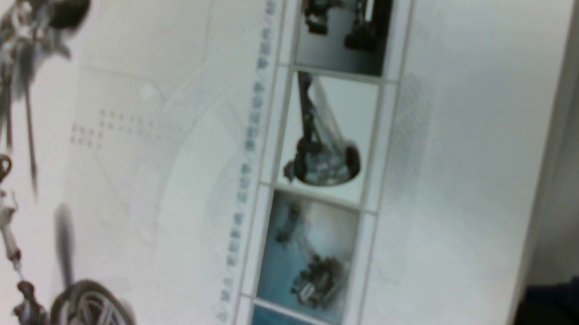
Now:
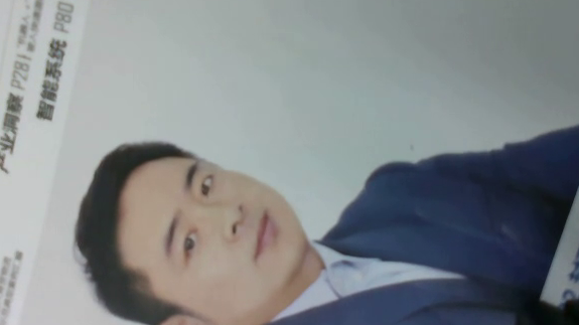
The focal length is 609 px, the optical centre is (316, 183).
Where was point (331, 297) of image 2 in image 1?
out of view
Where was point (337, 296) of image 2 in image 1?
out of view
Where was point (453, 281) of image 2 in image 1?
out of view
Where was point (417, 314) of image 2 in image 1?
out of view
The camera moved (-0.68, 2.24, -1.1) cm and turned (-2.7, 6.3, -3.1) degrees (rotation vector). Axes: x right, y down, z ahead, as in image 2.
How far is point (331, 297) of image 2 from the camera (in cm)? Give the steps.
Same point in image 1: out of view, so can't triangulate
Depth: about 14.7 cm
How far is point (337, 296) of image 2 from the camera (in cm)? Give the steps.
Same point in image 1: out of view, so can't triangulate
Depth: about 14.7 cm
